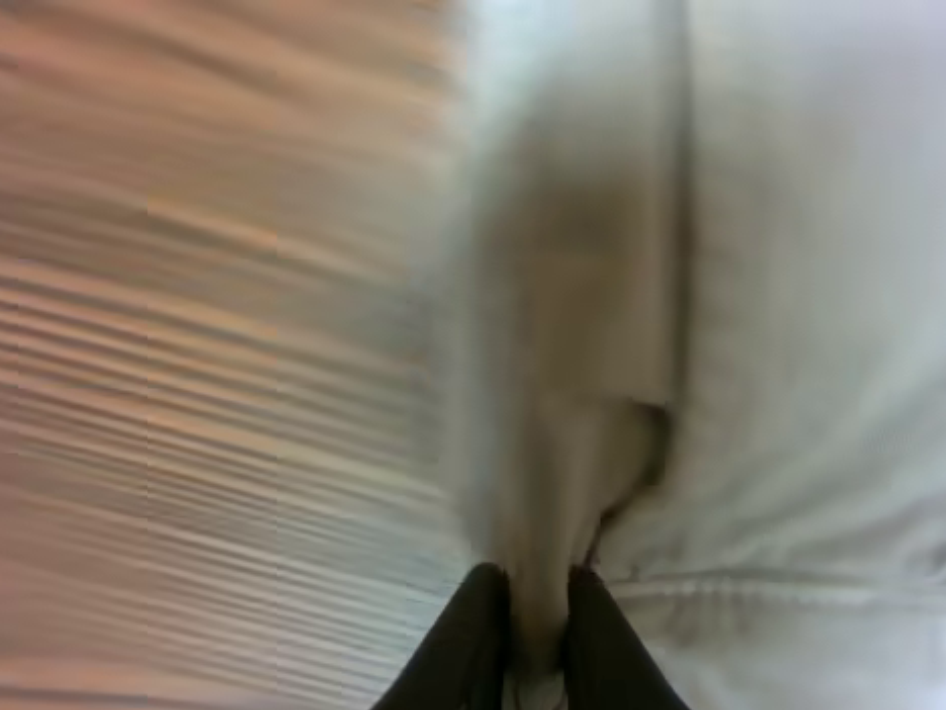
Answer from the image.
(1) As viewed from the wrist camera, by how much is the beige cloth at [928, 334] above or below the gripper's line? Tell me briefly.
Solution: 2.9 centimeters up.
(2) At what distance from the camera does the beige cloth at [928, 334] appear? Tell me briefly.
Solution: Close to 11.2 centimeters.
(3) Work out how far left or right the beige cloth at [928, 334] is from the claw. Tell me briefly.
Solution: Maybe 6.9 centimeters right.
